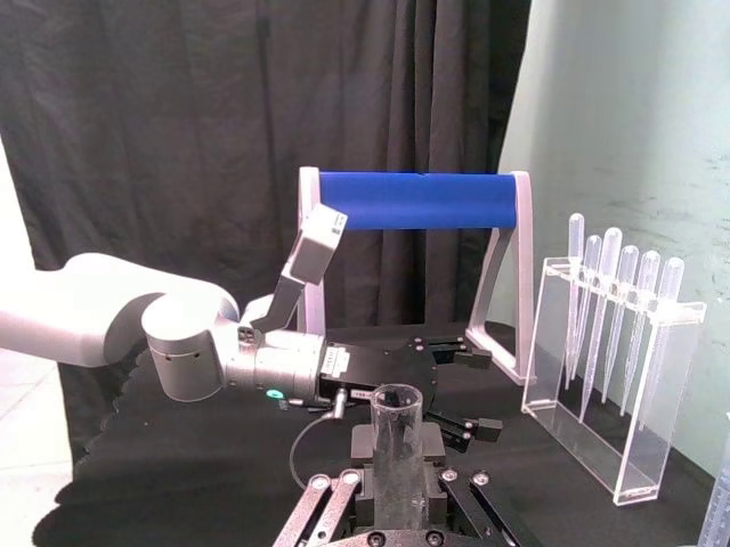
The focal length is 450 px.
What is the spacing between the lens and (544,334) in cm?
53.4

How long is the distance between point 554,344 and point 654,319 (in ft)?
0.58

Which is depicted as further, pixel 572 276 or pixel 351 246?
pixel 351 246

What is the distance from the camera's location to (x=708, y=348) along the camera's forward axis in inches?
29.47

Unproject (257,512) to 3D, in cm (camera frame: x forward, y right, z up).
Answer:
(39.3, -9.9, -20.4)

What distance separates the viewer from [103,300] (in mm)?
395

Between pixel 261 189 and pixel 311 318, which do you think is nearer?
pixel 311 318

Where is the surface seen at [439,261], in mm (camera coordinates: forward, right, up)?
(936, 146, 40)

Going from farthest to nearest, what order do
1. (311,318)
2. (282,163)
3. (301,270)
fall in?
(282,163), (311,318), (301,270)

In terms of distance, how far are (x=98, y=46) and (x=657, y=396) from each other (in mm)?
1365

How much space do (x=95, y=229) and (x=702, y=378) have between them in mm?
1454

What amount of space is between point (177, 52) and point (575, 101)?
985 millimetres

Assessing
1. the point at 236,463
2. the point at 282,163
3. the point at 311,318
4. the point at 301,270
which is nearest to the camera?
the point at 301,270

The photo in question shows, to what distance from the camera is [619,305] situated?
42.2 cm

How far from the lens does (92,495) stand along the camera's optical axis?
0.41 meters

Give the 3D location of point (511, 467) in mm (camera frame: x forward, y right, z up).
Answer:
(457, 146, -192)

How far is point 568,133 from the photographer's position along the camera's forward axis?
1.10 metres

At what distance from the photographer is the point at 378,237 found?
1156 mm

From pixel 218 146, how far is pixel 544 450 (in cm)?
105.6

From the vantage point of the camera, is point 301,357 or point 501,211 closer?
point 301,357

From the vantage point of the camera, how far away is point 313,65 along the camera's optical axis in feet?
3.69

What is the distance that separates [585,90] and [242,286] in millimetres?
1007

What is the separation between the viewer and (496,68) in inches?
42.35
